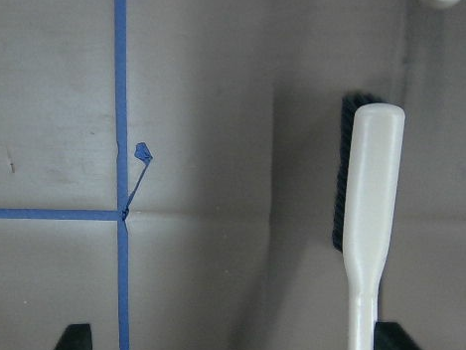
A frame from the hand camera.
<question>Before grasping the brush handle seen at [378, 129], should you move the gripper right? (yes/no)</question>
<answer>Yes</answer>
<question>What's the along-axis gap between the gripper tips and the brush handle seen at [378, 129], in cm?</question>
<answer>The brush handle seen at [378, 129] is 20.5 centimetres ahead.</answer>
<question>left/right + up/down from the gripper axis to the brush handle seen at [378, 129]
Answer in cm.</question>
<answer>To line the gripper up with the brush handle seen at [378, 129] in its own frame, it should move 12.3 centimetres right and 6.4 centimetres up.</answer>
